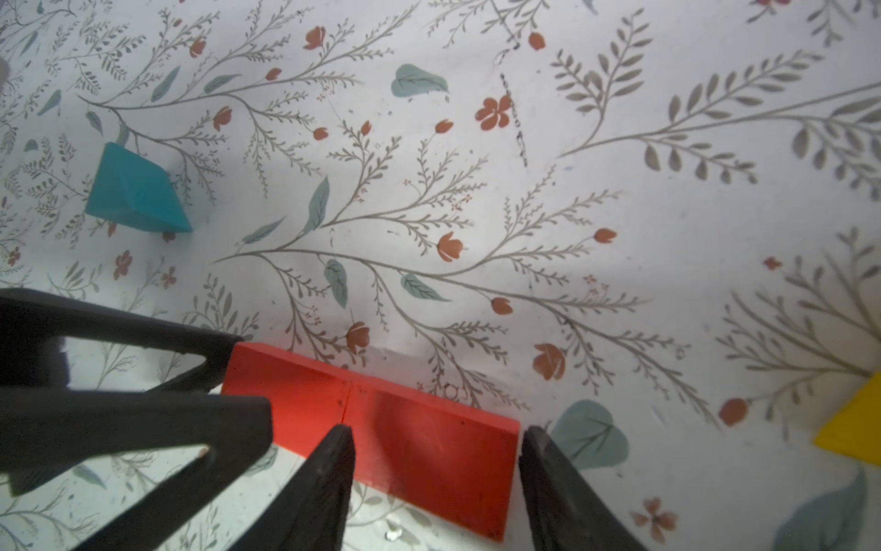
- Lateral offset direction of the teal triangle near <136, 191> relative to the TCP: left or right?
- Left
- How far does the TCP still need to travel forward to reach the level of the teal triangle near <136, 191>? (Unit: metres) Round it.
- 0.10m
